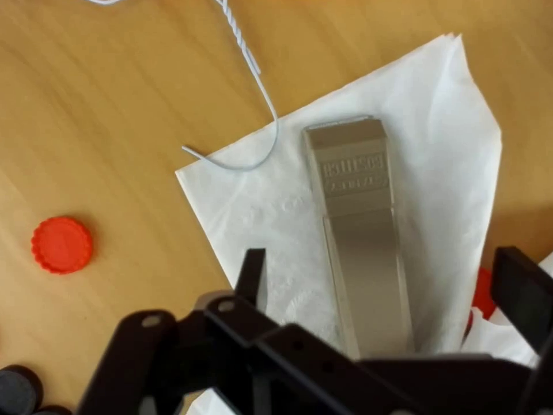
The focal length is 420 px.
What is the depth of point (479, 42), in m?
0.220
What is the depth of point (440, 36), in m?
0.217
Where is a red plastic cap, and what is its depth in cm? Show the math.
Location: (62, 238)
Edge pixels: (31, 245), (92, 245)
Size in the image = 92 - 31 = 61 px
Real size: about 3.4 cm
Distance = focal length * real size / size in the image = 420 * 3.4 / 61 = 23.4 cm
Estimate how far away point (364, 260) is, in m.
0.179
